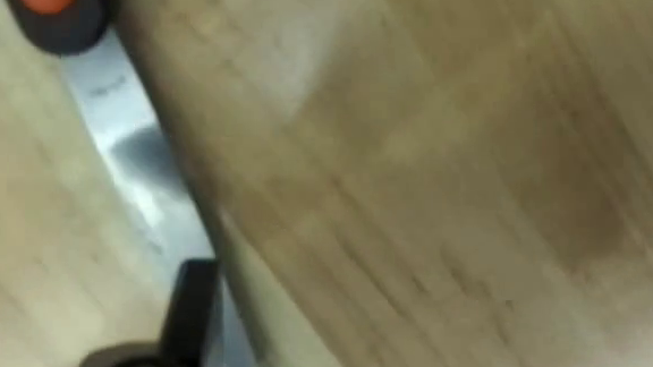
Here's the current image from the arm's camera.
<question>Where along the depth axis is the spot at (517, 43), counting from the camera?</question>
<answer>Its depth is about 0.170 m.</answer>
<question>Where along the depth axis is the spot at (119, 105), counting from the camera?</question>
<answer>Its depth is about 0.167 m.</answer>
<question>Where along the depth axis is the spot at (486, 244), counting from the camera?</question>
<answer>Its depth is about 0.182 m.</answer>
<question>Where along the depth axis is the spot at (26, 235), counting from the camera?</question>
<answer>Its depth is about 0.184 m.</answer>
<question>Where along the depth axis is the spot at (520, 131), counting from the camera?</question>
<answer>Its depth is about 0.175 m.</answer>
